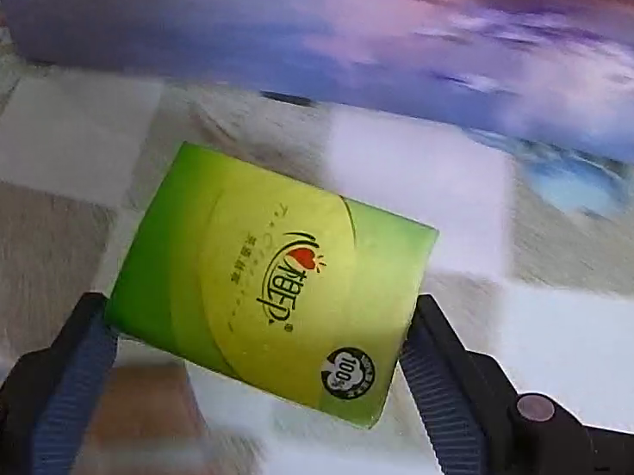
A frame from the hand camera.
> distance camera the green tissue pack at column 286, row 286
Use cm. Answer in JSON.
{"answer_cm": 10.7}
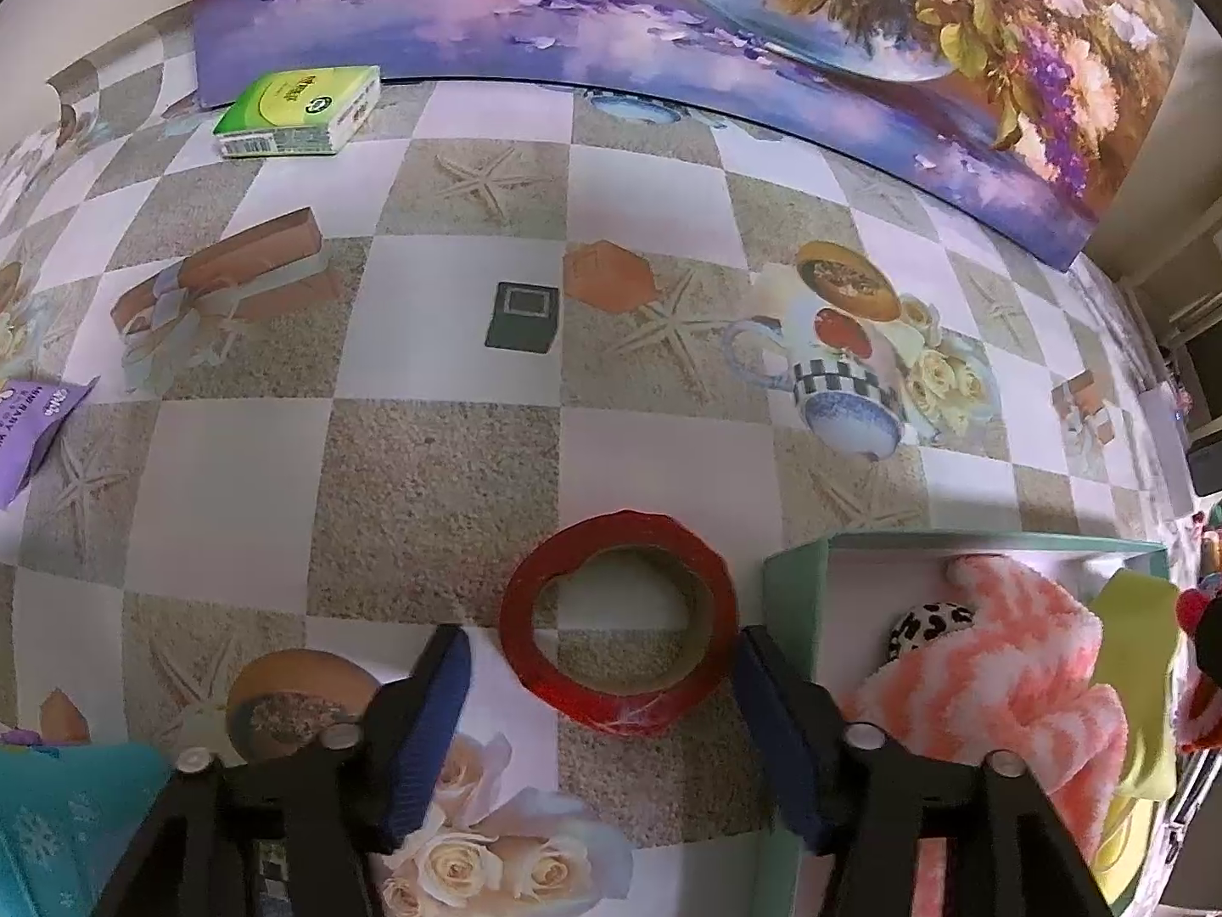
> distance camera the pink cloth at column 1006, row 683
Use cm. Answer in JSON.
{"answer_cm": 8.4}
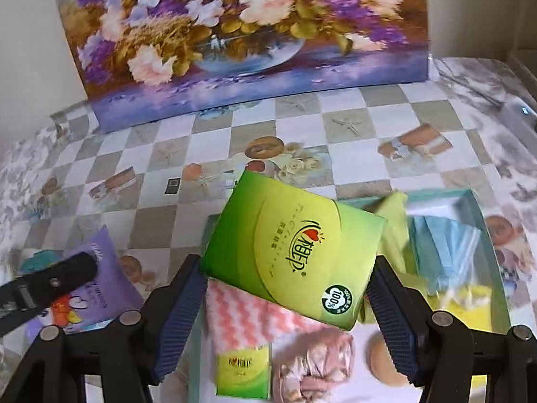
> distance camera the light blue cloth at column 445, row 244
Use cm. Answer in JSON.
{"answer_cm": 24.3}
